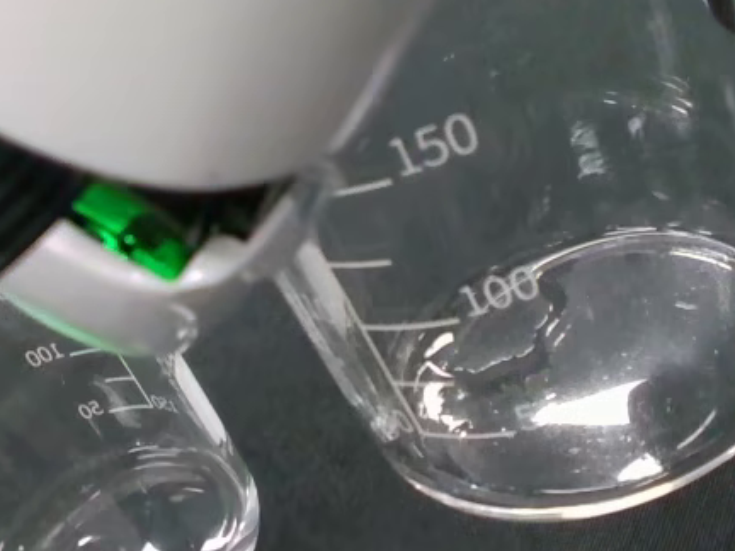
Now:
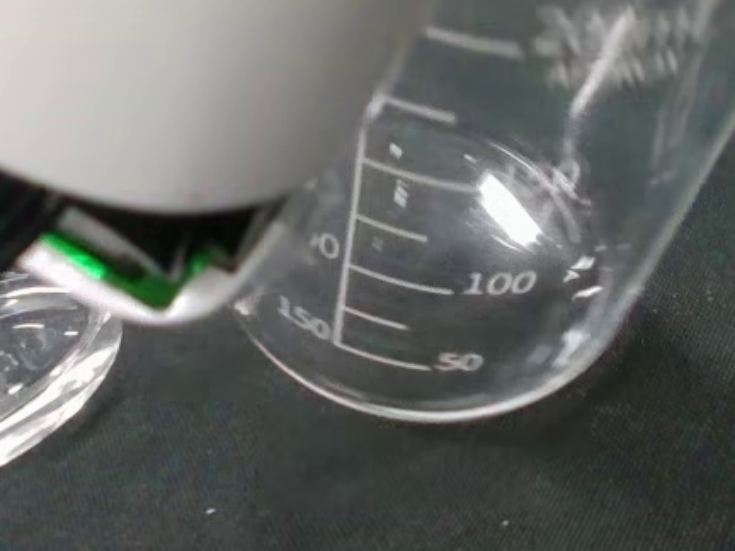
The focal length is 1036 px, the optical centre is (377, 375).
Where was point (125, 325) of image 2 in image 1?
[258, 499]
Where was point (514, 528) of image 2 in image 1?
out of view
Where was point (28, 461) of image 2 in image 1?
out of view
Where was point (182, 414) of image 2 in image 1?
out of view
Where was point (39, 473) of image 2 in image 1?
out of view
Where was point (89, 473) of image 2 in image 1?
out of view
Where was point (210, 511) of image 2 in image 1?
out of view
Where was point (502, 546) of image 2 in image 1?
out of view
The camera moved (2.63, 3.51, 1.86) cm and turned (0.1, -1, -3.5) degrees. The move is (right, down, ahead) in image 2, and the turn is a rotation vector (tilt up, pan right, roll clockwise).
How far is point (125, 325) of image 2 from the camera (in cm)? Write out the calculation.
Same point in image 1: (258, 499)
Lens distortion: small
Corrected for the turn = (258, 499) rotated by (-0.1, 1, 3.5) degrees = (269, 494)
Shift in y = 494 - 325 = 169 px
Pixels from centre = 494 - 375 = 119 px
Depth = (focal length × move down - pixels from centre × move ahead) / shift = (1036 × 3.51 - 119 × 1.86) / 169 = (3636.36 - 221.34) / 169 = 3415.02 / 169 = 20.2 cm
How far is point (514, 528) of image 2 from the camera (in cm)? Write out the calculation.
Same point in image 1: out of view, so can't triangulate
Depth by eye ≈ 13.5 cm
